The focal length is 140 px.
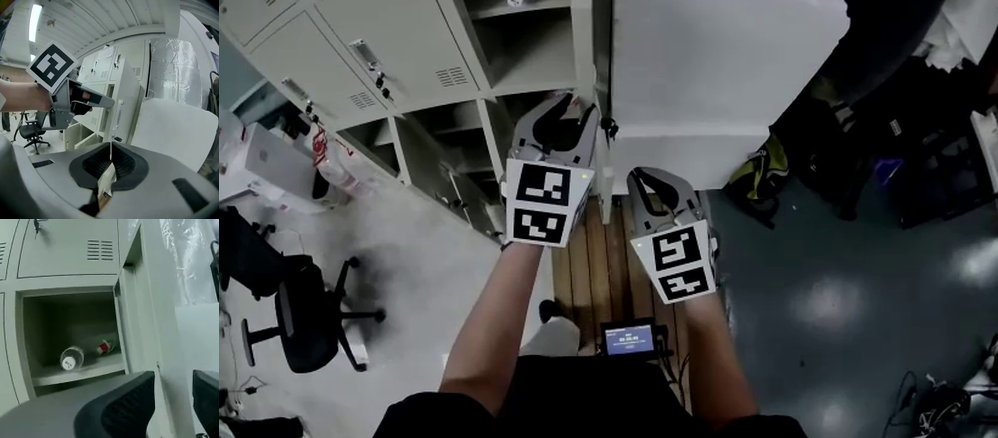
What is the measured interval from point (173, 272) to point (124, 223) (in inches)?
10.41

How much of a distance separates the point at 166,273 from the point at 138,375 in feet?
0.292

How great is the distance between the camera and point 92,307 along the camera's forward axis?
75.8 centimetres

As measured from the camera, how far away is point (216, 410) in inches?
2.30

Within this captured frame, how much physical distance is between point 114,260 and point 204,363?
40.7 centimetres

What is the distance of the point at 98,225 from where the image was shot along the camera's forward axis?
0.366m

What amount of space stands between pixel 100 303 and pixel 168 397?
67.5 cm

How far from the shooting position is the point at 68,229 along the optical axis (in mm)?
357

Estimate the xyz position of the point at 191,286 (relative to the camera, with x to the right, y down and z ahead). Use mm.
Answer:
(336, -180, 487)

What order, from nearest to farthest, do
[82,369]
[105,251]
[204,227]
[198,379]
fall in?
[198,379], [105,251], [82,369], [204,227]

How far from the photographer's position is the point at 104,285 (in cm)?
36.5

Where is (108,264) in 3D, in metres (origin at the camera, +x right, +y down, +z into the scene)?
(-0.012, -0.172, 0.367)

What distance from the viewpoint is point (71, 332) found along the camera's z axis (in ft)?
2.487

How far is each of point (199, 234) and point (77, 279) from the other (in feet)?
2.176

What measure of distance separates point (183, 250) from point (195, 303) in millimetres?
259

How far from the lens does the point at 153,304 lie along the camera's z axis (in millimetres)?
112

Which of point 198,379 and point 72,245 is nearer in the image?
point 198,379

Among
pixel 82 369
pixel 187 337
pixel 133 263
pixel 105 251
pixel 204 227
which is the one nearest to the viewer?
pixel 133 263

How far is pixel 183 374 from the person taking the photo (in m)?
0.110

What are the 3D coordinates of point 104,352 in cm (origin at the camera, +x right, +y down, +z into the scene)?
(-2.1, 10.5, 63.7)

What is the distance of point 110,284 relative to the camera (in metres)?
0.366

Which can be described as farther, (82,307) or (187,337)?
(82,307)

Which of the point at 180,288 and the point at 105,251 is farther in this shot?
the point at 180,288
